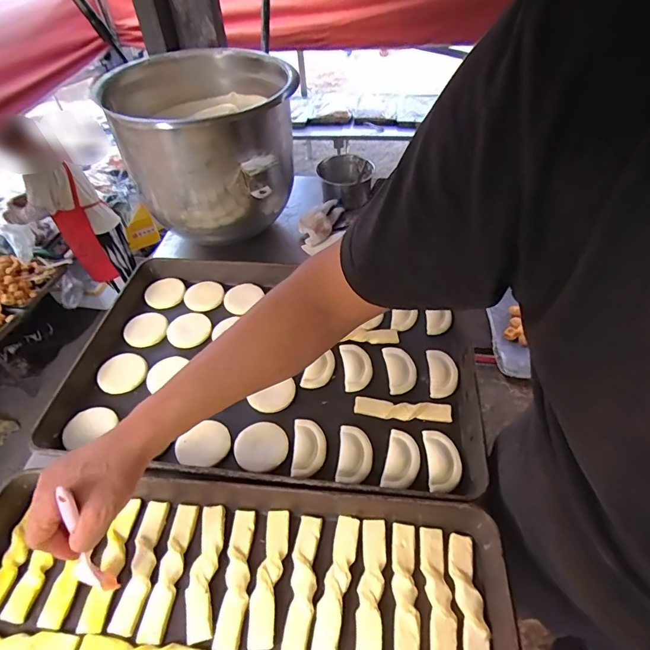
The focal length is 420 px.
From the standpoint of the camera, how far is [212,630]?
440 mm

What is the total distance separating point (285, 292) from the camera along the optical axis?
40.5 cm

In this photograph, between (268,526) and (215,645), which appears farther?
(268,526)

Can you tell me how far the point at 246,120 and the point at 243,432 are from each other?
1.539 feet

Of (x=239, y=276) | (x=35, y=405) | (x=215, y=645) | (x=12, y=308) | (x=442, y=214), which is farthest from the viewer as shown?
(x=35, y=405)

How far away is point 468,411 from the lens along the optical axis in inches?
23.14

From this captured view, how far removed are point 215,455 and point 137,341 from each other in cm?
25.3

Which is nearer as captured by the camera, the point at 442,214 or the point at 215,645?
the point at 442,214

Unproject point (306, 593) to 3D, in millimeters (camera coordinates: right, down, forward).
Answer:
(-20, 291, 460)

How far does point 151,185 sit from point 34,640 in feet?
2.055

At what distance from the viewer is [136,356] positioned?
680 mm

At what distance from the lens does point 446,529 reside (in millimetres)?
498

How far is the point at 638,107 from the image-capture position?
6.85 inches

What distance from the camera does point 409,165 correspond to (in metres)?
0.291

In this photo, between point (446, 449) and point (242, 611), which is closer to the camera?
point (242, 611)

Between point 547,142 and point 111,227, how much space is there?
2225 mm

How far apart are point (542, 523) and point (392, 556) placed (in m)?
0.164

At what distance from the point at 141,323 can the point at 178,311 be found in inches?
2.49

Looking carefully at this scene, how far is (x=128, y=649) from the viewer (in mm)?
431

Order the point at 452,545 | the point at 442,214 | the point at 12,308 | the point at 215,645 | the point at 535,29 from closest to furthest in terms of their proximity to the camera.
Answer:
1. the point at 535,29
2. the point at 442,214
3. the point at 215,645
4. the point at 452,545
5. the point at 12,308

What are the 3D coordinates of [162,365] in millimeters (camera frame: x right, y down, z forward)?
(-254, 64, 664)

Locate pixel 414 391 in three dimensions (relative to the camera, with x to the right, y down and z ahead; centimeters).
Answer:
(13.5, 10.0, 63.7)

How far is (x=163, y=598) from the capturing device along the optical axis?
46.0 centimetres
